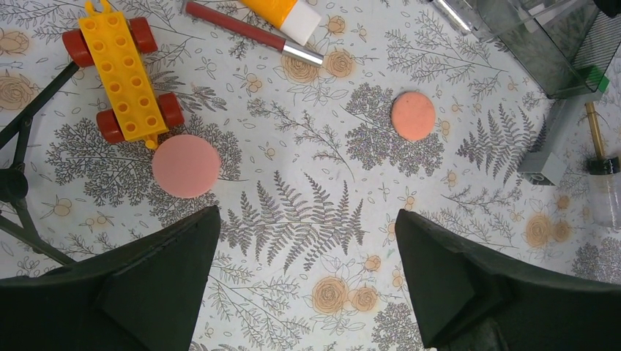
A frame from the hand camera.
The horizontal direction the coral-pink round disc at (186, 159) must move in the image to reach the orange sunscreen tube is right.
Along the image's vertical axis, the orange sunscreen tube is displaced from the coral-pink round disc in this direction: up.
